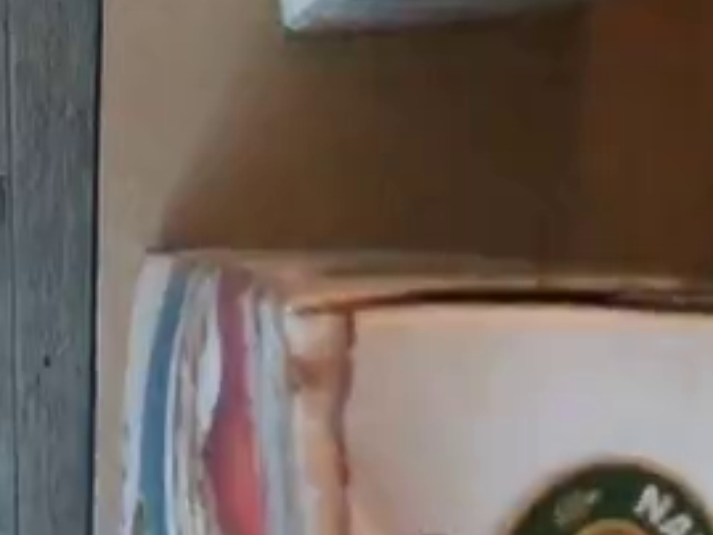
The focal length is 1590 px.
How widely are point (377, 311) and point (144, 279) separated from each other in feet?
0.599

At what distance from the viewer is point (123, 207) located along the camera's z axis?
1.064ft

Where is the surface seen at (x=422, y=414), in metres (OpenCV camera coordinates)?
(0.005, 0.012, 0.128)

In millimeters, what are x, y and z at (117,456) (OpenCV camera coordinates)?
(-47, 37, 315)

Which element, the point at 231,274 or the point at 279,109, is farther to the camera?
the point at 279,109

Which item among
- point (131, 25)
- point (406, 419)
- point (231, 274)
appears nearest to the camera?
point (406, 419)

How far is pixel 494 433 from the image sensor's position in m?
0.129

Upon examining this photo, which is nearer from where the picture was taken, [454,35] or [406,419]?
[406,419]

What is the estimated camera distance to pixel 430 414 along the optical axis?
12.8cm

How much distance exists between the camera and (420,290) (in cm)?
12.8

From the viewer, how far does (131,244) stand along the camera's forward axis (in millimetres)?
325

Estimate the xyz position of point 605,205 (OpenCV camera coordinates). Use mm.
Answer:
(52, -13, 336)

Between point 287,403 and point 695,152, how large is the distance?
22.5 cm

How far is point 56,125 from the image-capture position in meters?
0.400

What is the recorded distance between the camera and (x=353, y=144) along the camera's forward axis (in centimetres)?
32.8

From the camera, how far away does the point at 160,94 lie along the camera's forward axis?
0.324 m

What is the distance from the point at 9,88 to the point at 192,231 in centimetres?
9.9

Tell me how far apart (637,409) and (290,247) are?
0.200 m

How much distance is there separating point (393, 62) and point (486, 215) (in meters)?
0.037

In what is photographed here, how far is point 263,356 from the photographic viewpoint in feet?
0.467

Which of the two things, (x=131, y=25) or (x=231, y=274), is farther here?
(x=131, y=25)

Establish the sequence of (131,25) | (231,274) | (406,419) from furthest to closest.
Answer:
(131,25), (231,274), (406,419)
